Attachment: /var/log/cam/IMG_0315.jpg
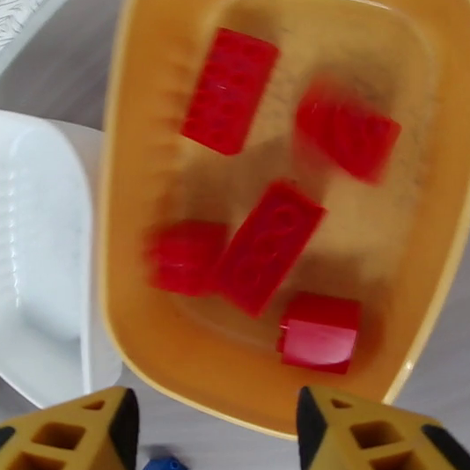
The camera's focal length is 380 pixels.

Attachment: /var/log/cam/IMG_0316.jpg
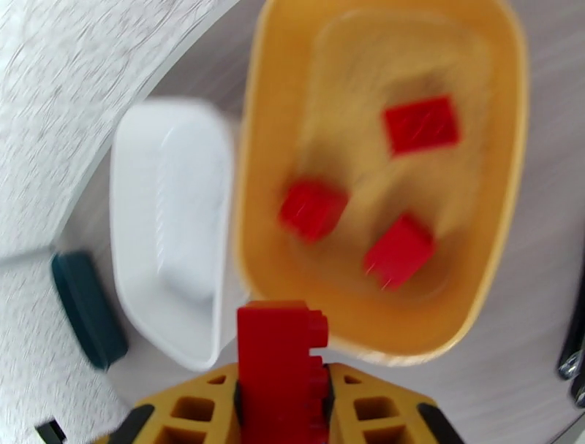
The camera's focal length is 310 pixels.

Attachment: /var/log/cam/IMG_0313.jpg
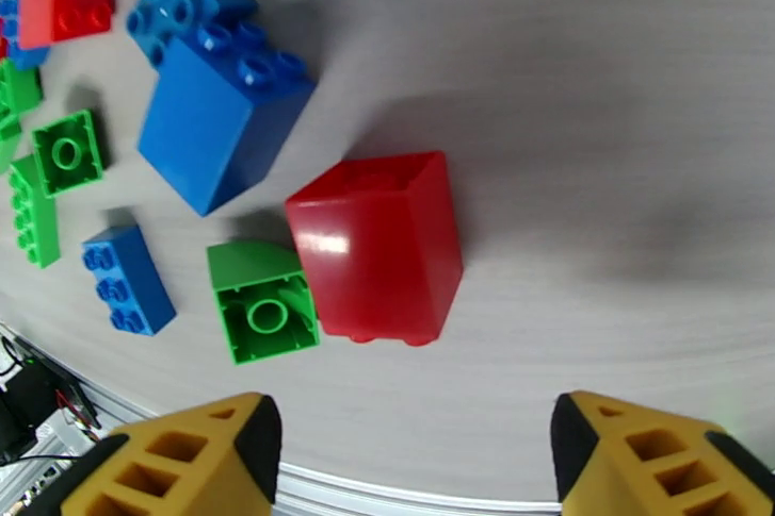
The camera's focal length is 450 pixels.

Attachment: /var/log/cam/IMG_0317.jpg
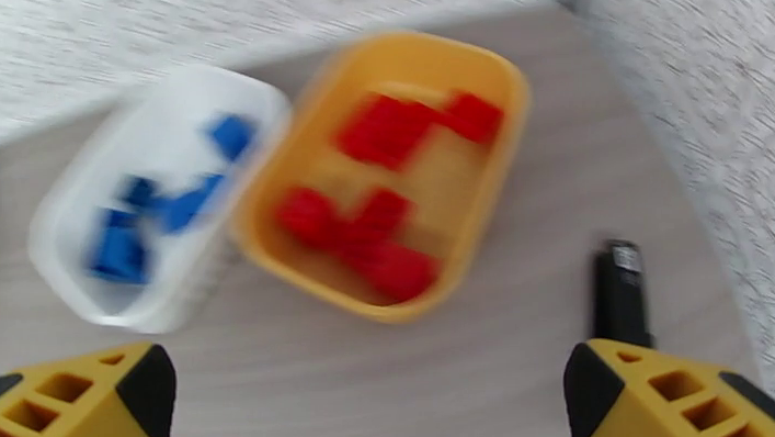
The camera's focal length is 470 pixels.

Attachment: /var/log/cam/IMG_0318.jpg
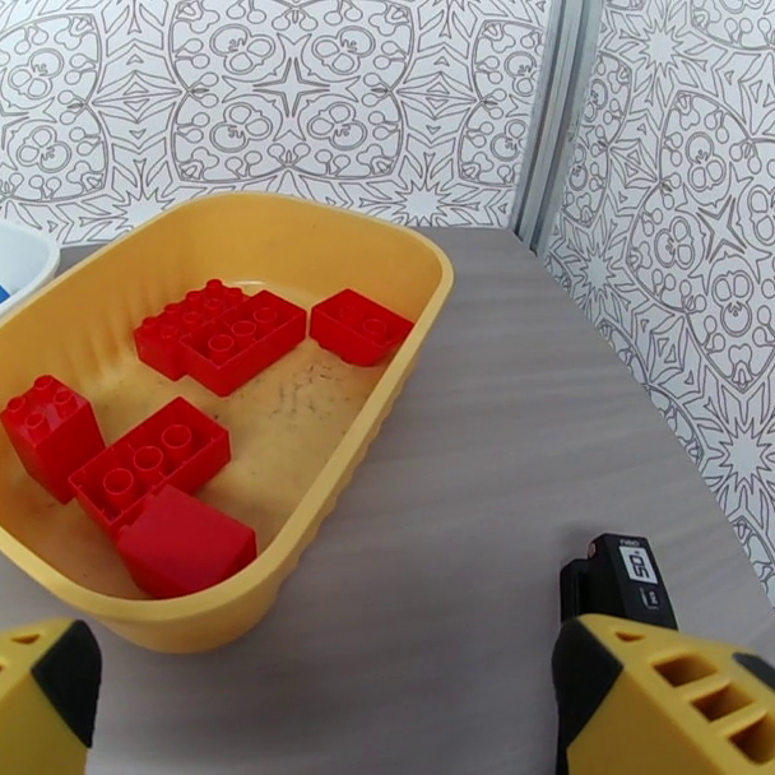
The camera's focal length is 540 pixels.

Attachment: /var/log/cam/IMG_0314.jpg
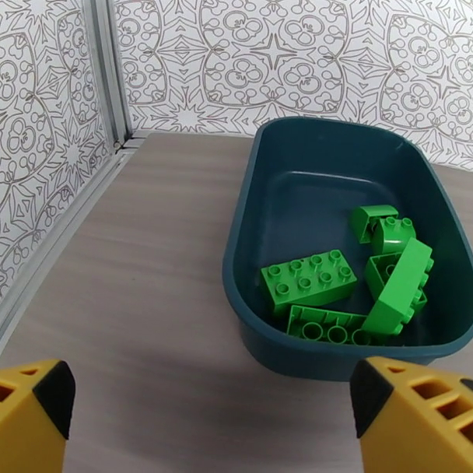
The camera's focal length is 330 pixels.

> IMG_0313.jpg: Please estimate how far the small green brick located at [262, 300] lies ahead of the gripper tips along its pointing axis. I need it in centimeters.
Roughly 4.2 cm
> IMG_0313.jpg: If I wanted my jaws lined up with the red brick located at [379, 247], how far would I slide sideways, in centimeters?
Left 1.1 cm
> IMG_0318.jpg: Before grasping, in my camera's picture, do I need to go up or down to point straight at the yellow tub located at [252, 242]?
Up
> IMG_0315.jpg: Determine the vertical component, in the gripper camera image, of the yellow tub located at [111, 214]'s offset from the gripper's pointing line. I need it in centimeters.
Up 0.6 cm
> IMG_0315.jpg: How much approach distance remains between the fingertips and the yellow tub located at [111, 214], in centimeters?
Roughly 10.4 cm
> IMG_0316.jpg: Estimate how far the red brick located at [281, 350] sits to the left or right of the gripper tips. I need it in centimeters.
Left 0.4 cm
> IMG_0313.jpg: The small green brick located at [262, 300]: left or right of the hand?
Left
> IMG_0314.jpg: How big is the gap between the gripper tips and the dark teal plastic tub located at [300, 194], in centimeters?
Roughly 25.0 cm
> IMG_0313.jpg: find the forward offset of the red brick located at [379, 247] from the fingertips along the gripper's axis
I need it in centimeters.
Roughly 2.4 cm
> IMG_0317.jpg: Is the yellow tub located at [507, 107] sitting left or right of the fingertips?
Right
